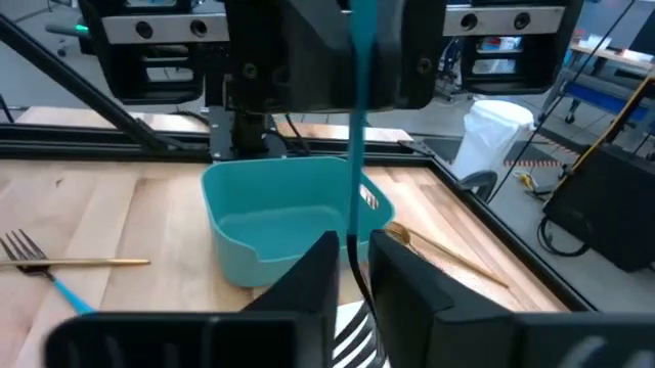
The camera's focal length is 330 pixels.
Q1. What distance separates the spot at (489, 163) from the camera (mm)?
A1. 2192 millimetres

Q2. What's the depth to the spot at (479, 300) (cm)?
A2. 6.3 centimetres

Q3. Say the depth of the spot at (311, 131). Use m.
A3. 0.712 metres

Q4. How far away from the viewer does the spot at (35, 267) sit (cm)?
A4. 32.0 centimetres

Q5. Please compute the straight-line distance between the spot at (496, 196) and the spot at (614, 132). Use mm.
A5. 1052 millimetres

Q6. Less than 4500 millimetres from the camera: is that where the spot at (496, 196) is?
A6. yes

